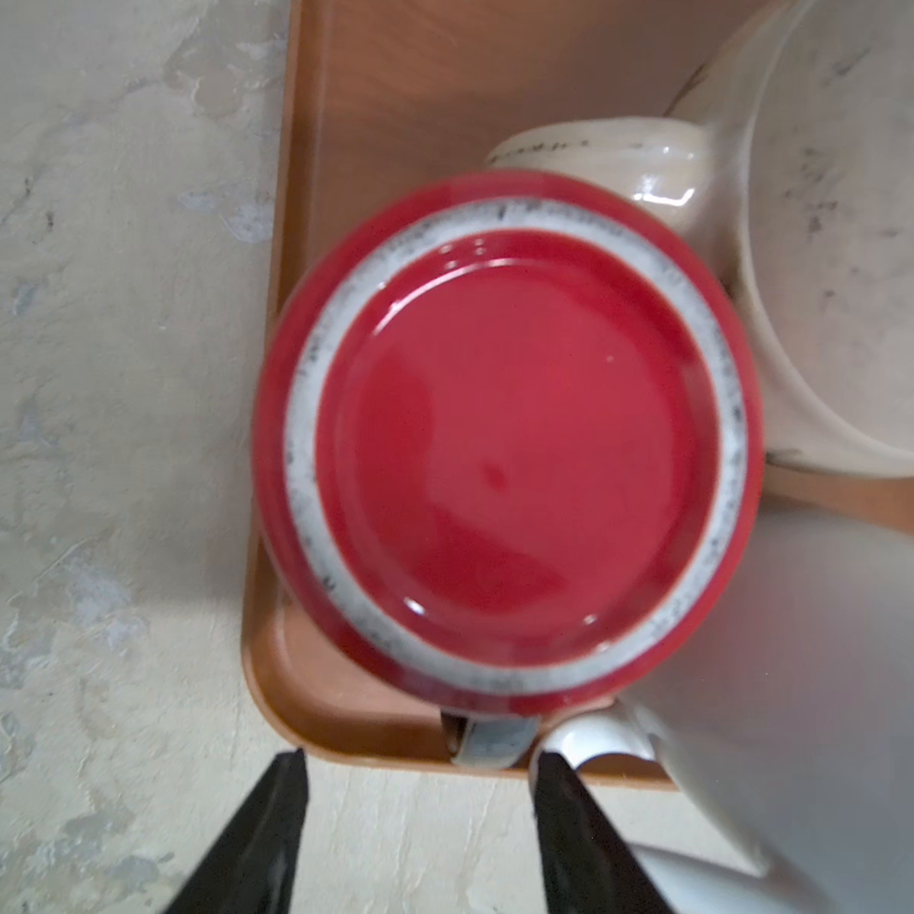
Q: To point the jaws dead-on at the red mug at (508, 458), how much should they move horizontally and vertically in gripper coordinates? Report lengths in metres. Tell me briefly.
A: Shift 0.014 metres to the right and 0.050 metres up.
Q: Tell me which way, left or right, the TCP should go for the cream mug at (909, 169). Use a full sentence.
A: To grasp the cream mug at (909, 169), the jaws have to slide right.
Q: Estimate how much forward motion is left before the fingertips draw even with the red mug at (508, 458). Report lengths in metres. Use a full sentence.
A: The forward offset of the red mug at (508, 458) from the gripper's fingertips along the gripper's axis is 0.009 metres.
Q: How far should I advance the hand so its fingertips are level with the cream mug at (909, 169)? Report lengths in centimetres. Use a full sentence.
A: In the gripper's forward direction, the gap from the tips to the cream mug at (909, 169) measures 2.6 centimetres.
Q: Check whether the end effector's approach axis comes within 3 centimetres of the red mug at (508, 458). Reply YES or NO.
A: NO
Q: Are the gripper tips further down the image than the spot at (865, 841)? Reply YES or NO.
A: NO.
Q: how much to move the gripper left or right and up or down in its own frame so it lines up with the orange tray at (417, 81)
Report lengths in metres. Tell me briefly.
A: Go 0.001 metres to the right and 0.109 metres up.
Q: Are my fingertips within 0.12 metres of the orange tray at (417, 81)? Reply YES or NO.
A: NO
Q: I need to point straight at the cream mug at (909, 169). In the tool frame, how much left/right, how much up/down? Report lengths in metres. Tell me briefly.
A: It's 0.077 metres to the right and 0.087 metres up.
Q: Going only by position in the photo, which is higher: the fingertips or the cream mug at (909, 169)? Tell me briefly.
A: The cream mug at (909, 169) is higher in the photo.
